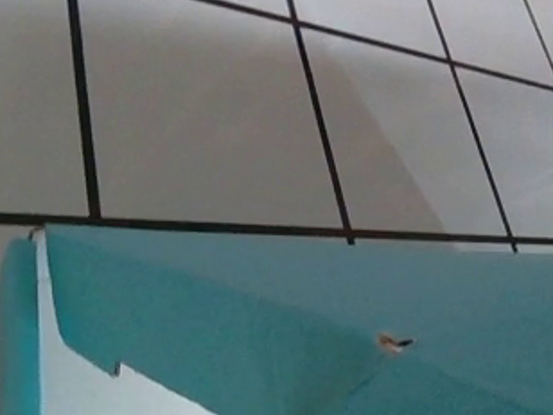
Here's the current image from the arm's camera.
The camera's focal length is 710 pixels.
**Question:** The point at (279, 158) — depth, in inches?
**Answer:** 10.6

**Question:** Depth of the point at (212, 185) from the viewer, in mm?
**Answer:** 248

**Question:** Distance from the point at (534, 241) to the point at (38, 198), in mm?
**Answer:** 234

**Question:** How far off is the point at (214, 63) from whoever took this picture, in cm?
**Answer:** 27.3

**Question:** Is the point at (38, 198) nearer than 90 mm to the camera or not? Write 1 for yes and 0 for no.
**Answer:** 0

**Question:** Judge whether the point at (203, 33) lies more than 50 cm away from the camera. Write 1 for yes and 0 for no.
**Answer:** 0

